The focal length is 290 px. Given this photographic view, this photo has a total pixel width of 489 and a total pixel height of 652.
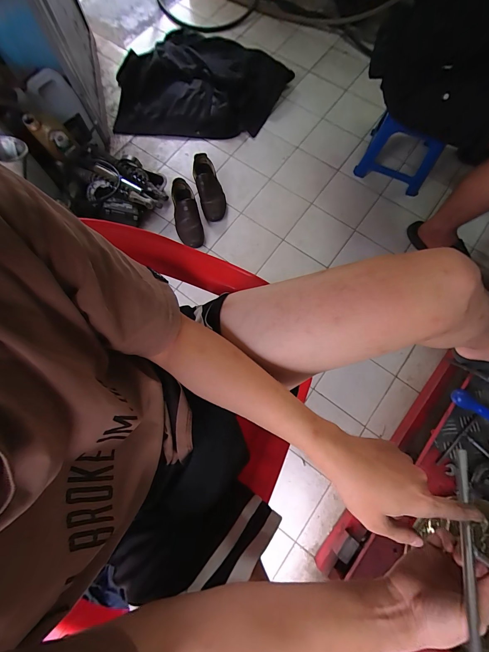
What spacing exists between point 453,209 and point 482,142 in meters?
0.172

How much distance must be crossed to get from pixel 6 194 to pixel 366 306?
1.012ft

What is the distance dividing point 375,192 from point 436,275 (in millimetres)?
1078

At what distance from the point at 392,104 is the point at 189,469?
1.253 metres

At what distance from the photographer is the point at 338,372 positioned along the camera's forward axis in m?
0.979

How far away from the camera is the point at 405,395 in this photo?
0.968m

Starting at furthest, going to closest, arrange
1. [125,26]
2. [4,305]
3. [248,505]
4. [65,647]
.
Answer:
[125,26] → [248,505] → [65,647] → [4,305]

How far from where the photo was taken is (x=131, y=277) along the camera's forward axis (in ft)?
1.009

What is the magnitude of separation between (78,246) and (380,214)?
3.852 ft

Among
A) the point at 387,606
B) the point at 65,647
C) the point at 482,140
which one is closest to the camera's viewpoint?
the point at 65,647

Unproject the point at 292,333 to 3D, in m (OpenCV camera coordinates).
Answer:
(0.056, 0.008, 0.334)

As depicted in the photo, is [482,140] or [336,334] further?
[482,140]

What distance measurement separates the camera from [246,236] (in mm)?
1120

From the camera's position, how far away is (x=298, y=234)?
44.11 inches

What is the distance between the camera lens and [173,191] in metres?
1.131

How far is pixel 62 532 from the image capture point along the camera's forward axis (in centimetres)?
25.0

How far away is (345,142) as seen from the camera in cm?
124.8

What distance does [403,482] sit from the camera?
0.282 m

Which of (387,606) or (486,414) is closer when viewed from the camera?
(387,606)

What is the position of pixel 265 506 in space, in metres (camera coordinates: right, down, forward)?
(0.035, 0.304, 0.486)

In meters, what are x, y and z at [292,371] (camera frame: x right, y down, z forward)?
(0.063, 0.059, 0.376)

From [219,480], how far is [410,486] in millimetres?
225

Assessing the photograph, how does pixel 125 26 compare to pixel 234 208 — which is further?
pixel 125 26
